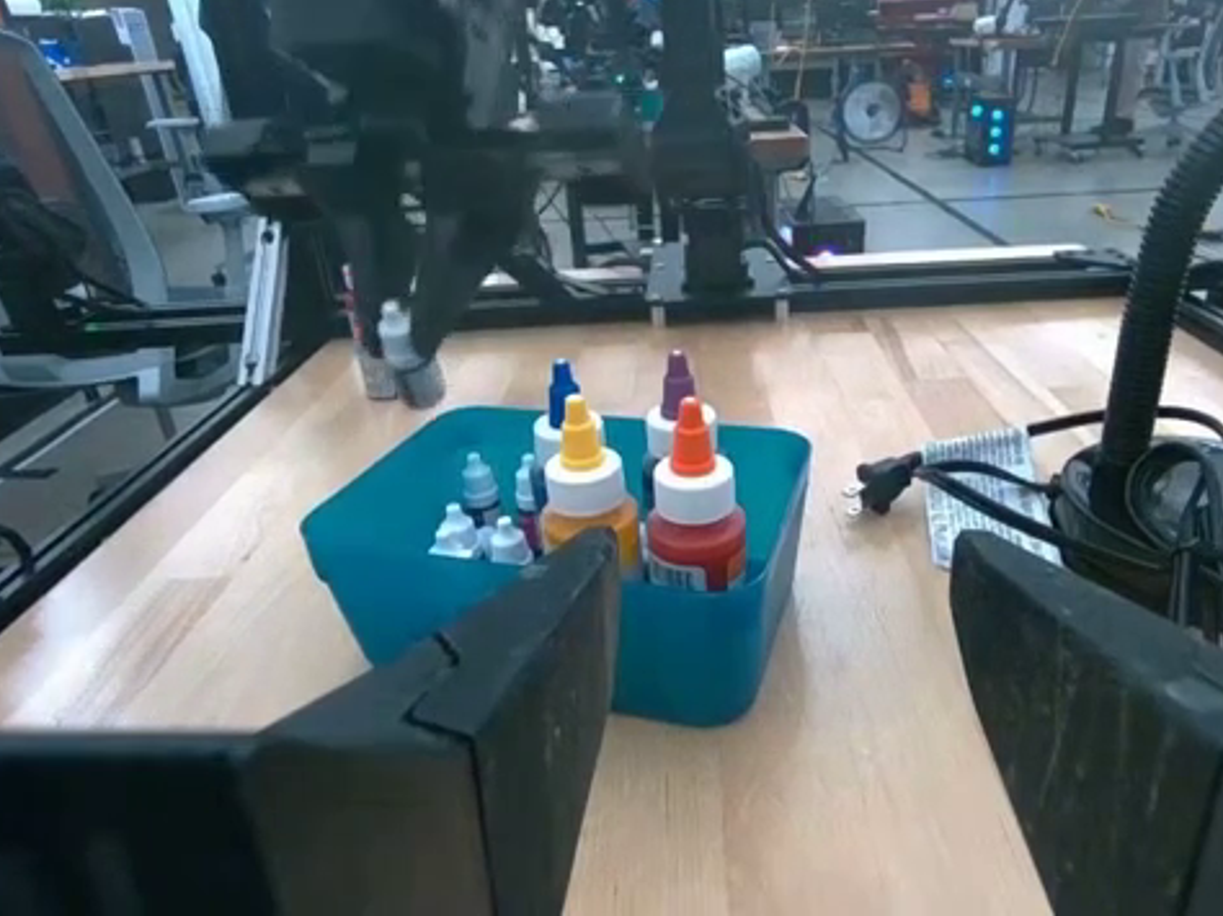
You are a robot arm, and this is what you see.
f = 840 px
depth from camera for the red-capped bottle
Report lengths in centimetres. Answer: 27.1 cm
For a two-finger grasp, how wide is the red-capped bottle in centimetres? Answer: 2.6 cm
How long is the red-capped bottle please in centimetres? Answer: 6.1 cm
